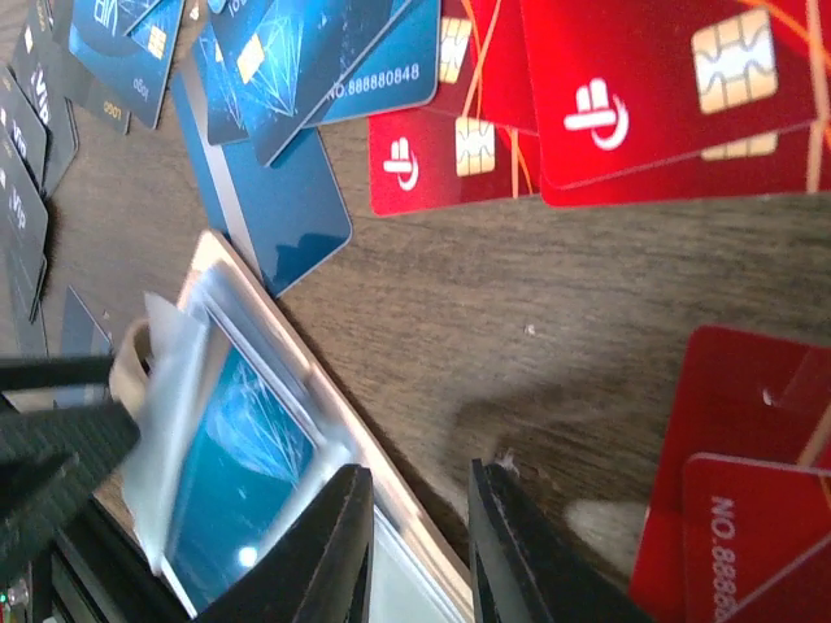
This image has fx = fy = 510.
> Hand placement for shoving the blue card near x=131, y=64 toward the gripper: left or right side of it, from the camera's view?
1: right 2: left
2
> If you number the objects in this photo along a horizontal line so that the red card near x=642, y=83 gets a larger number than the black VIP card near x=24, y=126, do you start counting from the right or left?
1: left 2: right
1
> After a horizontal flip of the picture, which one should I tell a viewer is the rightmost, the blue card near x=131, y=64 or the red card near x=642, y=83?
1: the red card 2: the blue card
2
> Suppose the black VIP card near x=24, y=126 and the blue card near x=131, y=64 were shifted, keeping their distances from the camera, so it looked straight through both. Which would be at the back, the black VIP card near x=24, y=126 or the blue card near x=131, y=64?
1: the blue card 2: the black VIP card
2
